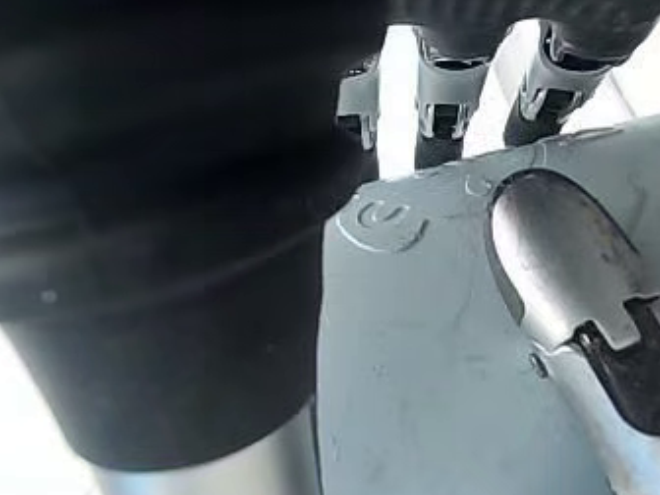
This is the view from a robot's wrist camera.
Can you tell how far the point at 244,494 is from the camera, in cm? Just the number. 6.3
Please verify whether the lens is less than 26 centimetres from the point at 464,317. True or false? true
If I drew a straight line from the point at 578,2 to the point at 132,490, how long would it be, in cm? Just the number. 8.6
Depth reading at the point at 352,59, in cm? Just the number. 5.8
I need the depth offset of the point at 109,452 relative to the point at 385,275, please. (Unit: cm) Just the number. -4.9
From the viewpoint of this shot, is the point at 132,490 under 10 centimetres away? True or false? true
